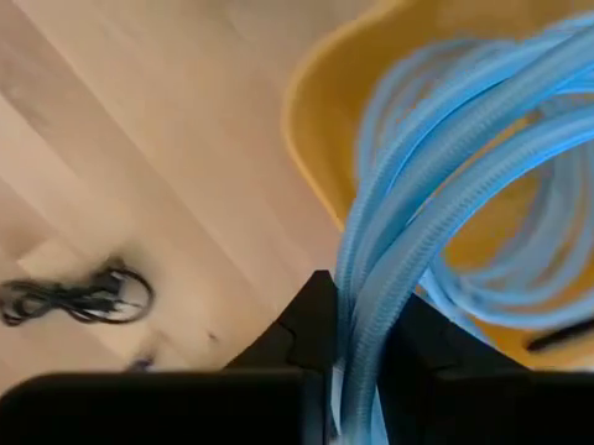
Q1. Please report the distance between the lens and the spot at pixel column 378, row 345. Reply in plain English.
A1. The distance between the camera and the spot at pixel column 378, row 345 comes out to 7.6 centimeters.

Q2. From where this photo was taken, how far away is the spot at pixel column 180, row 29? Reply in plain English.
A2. From the lens, the spot at pixel column 180, row 29 is about 22.1 centimeters away.

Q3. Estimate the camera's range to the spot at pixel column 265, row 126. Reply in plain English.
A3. The camera sees the spot at pixel column 265, row 126 at a depth of 24.1 centimeters.

